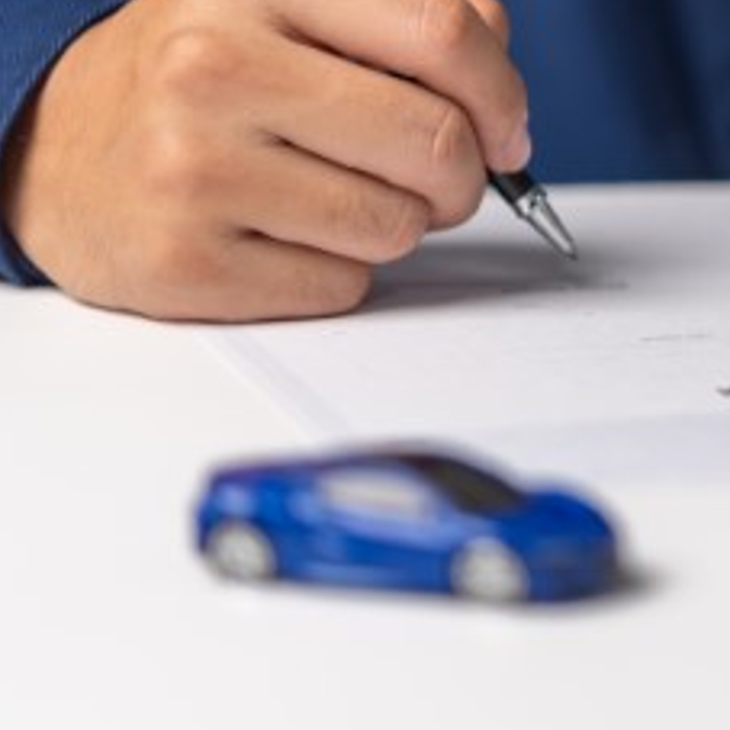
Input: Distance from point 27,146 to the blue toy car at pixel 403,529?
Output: Approximately 27.6 cm.
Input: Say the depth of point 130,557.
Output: Approximately 60.2 cm.
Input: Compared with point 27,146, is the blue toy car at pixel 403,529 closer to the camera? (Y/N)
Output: Y.
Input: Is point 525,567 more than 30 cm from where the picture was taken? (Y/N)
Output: Y.
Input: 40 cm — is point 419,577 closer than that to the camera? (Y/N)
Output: N.
